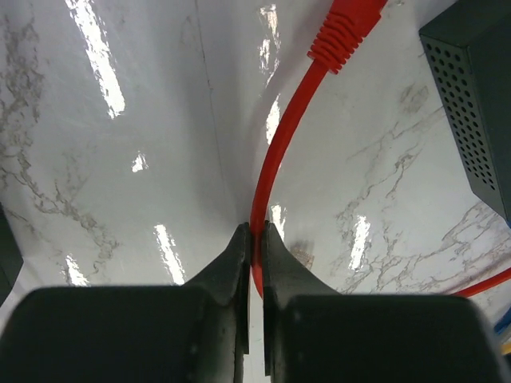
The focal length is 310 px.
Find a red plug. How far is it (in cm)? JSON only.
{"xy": [350, 20], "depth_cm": 9.7}
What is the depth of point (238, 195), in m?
0.140
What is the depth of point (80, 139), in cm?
11.2
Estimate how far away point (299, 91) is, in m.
0.108
